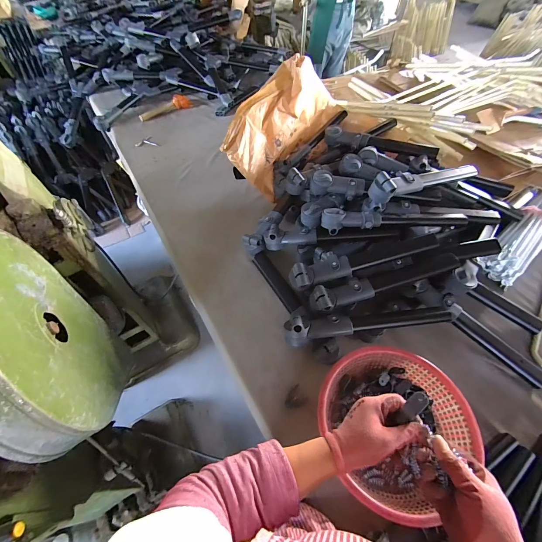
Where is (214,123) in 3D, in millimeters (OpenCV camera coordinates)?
(-300, -783, 1467)

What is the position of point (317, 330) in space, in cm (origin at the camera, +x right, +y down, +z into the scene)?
(11.8, 15.2, 70.6)

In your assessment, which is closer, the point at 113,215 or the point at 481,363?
the point at 481,363

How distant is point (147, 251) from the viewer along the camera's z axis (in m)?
1.828

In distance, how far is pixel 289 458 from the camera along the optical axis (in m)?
0.362

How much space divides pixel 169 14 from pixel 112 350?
8.043 ft

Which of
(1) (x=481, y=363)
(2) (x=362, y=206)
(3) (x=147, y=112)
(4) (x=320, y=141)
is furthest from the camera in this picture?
(3) (x=147, y=112)

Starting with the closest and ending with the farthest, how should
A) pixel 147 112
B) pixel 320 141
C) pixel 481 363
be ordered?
pixel 481 363, pixel 320 141, pixel 147 112

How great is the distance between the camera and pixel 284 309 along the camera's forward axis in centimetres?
75.8

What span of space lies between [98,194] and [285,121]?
65.51 inches

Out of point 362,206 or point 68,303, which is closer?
point 68,303

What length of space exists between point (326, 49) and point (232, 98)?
128.1cm

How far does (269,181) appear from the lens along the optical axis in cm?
102.3

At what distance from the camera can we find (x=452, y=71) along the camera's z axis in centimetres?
135.3

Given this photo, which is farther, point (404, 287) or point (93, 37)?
point (93, 37)

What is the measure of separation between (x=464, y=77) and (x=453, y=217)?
105.9 centimetres

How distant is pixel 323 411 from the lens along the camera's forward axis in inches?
21.71

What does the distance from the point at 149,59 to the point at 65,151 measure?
2.660 feet

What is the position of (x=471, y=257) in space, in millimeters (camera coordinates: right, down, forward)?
(550, -37, 759)

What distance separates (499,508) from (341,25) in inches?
111.11

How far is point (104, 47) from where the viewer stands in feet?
5.985

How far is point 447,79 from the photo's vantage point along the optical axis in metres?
1.389

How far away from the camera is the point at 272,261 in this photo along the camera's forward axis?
873 millimetres
